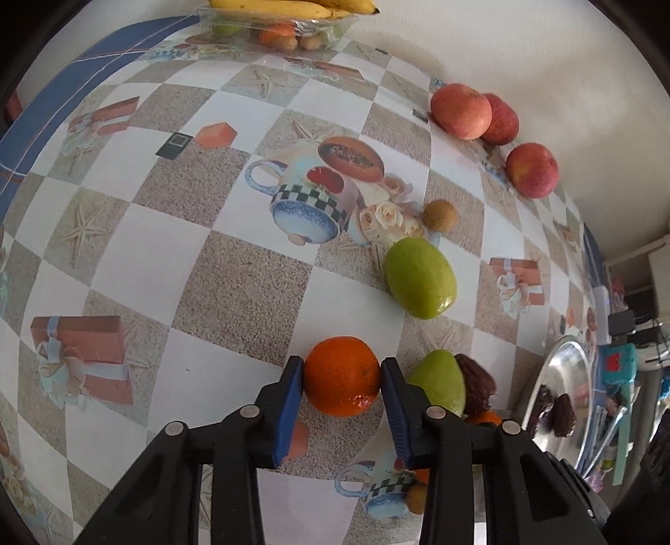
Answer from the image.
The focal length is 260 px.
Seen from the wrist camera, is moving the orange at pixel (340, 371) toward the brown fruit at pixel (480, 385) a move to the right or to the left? right
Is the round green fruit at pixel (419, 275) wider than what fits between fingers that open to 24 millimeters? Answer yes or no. Yes
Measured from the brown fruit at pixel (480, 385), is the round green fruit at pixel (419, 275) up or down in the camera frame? up
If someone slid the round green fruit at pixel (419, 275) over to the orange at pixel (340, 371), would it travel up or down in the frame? down
